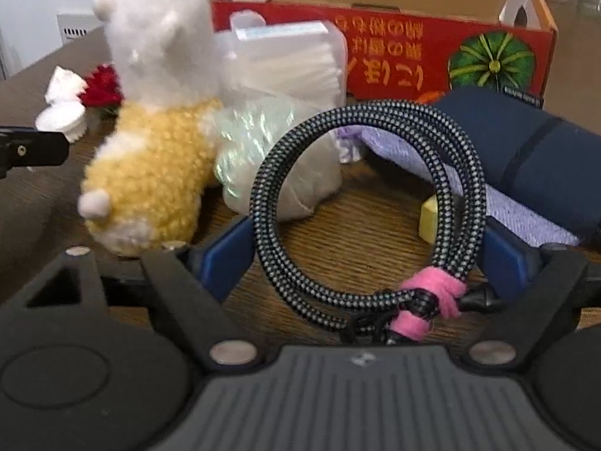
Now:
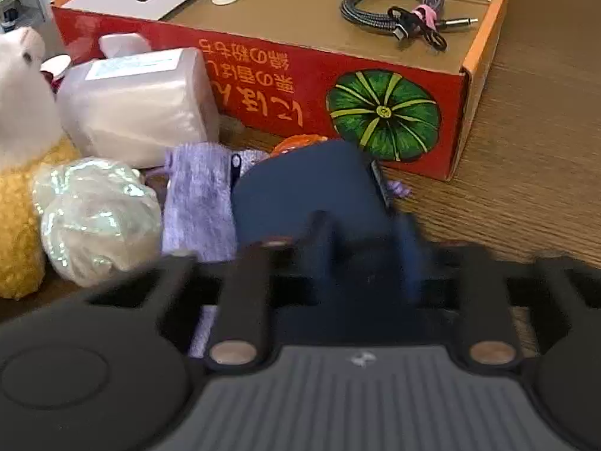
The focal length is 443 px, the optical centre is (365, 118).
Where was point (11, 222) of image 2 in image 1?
[181, 159]
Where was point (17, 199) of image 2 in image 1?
[186, 137]
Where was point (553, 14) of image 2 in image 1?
hidden
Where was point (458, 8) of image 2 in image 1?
hidden
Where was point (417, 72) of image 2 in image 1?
[523, 32]
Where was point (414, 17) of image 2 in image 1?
hidden
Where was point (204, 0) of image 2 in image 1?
hidden
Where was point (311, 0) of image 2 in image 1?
hidden
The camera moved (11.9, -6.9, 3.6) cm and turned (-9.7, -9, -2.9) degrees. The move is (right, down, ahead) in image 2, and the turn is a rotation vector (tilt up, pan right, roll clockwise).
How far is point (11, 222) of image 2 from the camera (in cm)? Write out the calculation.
Same point in image 1: (181, 159)
Lens distortion: too large to triangulate
Depth by eye ≈ 15.7 cm
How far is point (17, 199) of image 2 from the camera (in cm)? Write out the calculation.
Same point in image 1: (186, 137)
Lens distortion: too large to triangulate
Depth by eye ≈ 16.2 cm
